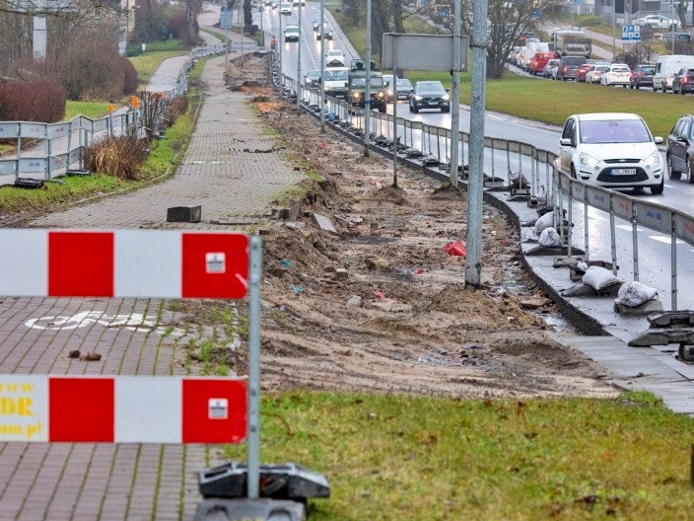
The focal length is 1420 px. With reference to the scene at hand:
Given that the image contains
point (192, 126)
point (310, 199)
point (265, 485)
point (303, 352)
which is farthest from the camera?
point (192, 126)

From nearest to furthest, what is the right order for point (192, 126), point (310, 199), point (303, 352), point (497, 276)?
point (303, 352)
point (497, 276)
point (310, 199)
point (192, 126)

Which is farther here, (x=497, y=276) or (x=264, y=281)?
(x=497, y=276)

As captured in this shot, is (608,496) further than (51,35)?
No

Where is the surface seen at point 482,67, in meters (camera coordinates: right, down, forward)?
(1.59, -2.26, 16.72)

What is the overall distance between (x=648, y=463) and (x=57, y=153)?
25.9m

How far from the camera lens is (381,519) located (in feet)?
19.4

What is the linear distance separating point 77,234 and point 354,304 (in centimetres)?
972

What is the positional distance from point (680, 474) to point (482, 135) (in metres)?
10.1

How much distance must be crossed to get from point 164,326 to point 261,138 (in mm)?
38234

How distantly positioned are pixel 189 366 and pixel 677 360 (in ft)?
15.0

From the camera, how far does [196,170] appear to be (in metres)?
34.0

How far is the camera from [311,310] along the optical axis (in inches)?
559

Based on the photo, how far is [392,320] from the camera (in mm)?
14208

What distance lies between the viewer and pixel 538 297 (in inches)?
667

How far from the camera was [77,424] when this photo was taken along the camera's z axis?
574 centimetres

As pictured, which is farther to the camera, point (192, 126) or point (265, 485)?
point (192, 126)

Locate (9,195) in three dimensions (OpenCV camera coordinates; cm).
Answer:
(-553, -106, 2316)

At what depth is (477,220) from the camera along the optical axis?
16.3 m

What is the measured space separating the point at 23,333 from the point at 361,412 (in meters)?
3.46

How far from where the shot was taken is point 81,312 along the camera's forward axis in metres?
11.6

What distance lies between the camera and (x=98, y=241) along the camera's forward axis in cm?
569

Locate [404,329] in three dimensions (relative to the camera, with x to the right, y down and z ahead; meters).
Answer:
(0.55, 0.66, 13.67)
